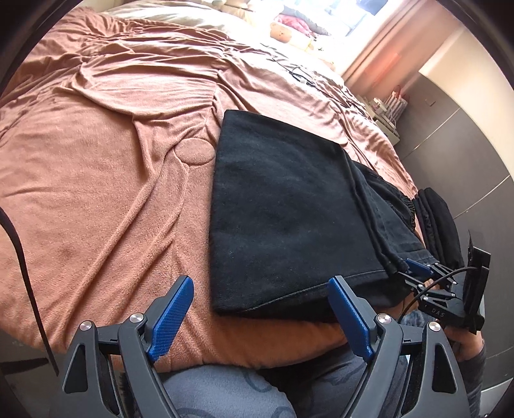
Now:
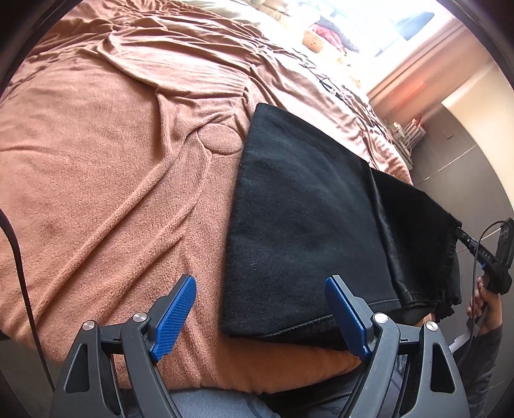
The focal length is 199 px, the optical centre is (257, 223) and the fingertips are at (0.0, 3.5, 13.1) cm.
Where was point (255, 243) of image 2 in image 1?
[233, 236]
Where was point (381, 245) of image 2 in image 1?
[362, 221]
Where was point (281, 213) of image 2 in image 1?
[254, 207]
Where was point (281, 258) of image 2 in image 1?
[257, 244]
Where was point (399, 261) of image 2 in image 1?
[383, 234]
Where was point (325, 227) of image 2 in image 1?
[298, 213]
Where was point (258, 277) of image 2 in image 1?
[236, 263]
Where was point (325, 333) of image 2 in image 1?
[305, 306]
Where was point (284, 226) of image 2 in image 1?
[257, 218]
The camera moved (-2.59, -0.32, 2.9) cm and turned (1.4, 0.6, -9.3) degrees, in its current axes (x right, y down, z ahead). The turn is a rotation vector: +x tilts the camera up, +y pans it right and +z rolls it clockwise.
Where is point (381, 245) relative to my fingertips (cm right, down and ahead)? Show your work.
In image 1: (362, 221)
Lens distortion: too large to triangulate
Depth by eye ≈ 25.2 cm
Right of the camera ≈ 18.4 cm
Down from the camera ≈ 3.3 cm
Offset = (right, down, depth) - fingertips = (18.4, 3.3, 25.2) - (0.0, 3.5, 13.1) = (18.4, -0.2, 12.1) cm
If I closed now, would that point be between the fingertips? no
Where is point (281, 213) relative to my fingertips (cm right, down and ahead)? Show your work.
In image 1: (254, 207)
Lens distortion: small
With the camera's turn undone = (254, 207) rotated by (-1.4, -0.6, 9.3) degrees = (254, 211)
Disparity in x = 254 - 281 = -27 px
Pixels from centre = 254 - 257 = -3 px
Depth = (focal length · move right - pixels from centre · move ahead) / disparity = (199 · (-2.59) - (-3) · 2.9) / (-27) = (-515.41 - (-8.7)) / (-27) = -506.71 / (-27) = 18.8 cm
Right of the camera = (x - centre x) · depth / focal length = (281 - 257) · 18.8 / 199 = 2.3 cm
Down from the camera = (y - centre y) · depth / focal length = (213 - 223) · 18.8 / 199 = -0.9 cm
Offset = (right, down, depth) - fingertips = (2.3, -0.9, 18.8) - (0.0, 3.5, 13.1) = (2.3, -4.4, 5.7) cm
If I closed now, would that point be between the fingertips? no
